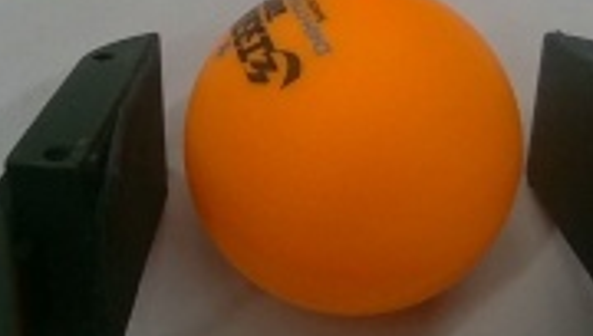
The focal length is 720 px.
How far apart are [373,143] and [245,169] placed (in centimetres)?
1.4

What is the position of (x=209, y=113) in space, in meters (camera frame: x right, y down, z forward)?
(-0.010, -0.006, 0.080)

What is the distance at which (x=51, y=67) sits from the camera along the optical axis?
0.378 ft

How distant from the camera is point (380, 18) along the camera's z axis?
75 mm

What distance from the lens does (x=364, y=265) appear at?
0.258 feet

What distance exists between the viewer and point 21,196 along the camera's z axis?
2.56 inches

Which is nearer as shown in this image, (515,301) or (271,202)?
(271,202)

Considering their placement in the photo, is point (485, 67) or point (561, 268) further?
point (561, 268)

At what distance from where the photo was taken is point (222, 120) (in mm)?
78

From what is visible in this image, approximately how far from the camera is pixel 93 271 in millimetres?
68

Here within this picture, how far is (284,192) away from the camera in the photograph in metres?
0.076

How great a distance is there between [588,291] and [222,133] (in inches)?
2.29

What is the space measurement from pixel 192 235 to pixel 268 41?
0.040 meters

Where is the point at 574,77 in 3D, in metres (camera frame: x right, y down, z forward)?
(0.033, -0.011, 0.084)

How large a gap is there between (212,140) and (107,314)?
21 mm

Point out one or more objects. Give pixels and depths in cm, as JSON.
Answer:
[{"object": "orange ball", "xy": [354, 143], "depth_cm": 7.3}]

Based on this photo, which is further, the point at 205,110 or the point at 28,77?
the point at 28,77

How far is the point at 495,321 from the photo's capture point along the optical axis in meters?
0.101
